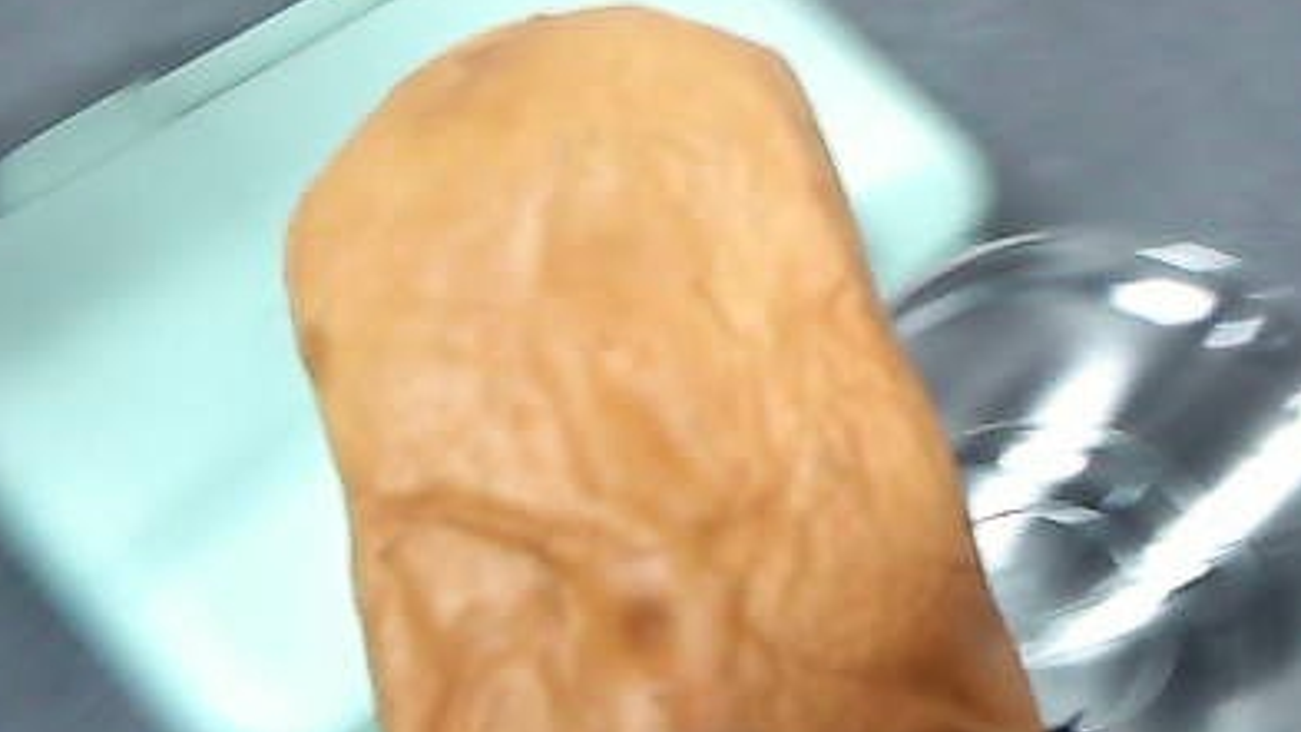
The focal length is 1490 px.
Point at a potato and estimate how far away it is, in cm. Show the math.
Position in the image: (663, 564)
Endpoints: (372, 676), (955, 475)
Size in pixels = √((955 − 372)² + (676 − 475)²) = 617 px
True size ≈ 4.5 cm
Depth = focal length × true size / size in pixels = 1490 × 4.5 / 617 = 10.9 cm
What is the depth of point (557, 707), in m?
0.10
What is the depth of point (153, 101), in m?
0.41
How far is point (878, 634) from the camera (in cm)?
10.6
